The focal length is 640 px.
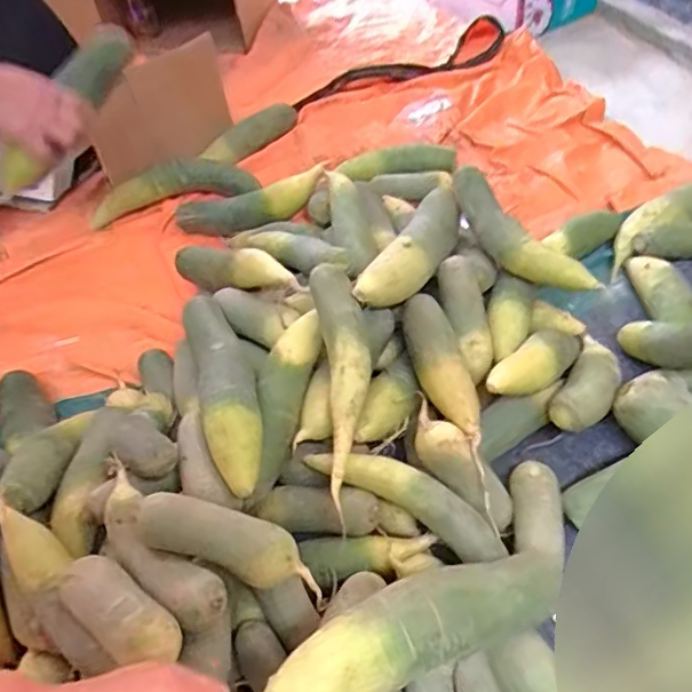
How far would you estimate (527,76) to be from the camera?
1.31 metres

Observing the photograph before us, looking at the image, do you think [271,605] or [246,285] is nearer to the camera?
[271,605]

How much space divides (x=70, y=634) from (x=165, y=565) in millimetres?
115

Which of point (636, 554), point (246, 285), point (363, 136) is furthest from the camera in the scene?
point (363, 136)

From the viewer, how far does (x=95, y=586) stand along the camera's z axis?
51.8 centimetres

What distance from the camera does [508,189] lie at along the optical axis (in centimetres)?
105.7

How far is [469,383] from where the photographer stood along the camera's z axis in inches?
26.11

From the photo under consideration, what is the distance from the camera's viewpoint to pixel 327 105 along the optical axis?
129.1 cm

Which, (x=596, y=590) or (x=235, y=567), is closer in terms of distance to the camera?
(x=235, y=567)

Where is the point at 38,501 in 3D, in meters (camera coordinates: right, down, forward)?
(-0.292, 0.148, 0.618)

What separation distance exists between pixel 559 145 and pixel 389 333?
0.61m

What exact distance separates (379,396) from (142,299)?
17.89 inches

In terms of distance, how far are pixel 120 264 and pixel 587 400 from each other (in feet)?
2.38

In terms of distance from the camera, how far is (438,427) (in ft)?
2.10

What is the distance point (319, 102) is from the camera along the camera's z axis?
1.29 metres

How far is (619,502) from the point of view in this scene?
0.62m

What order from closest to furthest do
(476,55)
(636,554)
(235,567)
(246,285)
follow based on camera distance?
(235,567) < (636,554) < (246,285) < (476,55)

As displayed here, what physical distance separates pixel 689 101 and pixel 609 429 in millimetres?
887

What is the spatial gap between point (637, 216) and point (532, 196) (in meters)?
0.18

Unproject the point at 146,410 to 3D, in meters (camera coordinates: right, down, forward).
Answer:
(-0.220, 0.071, 0.715)

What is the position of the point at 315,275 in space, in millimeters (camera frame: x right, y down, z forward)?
(-33, -77, 694)

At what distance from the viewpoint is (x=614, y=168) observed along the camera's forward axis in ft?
3.54
